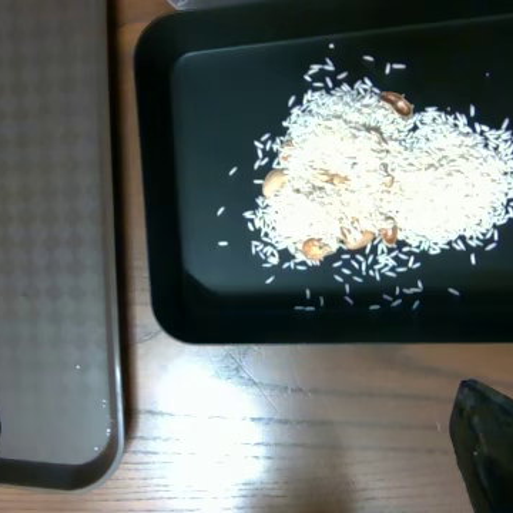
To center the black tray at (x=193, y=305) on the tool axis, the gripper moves 1.6 centimeters left and 8.7 centimeters down.
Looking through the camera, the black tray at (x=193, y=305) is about 30.7 centimeters away.
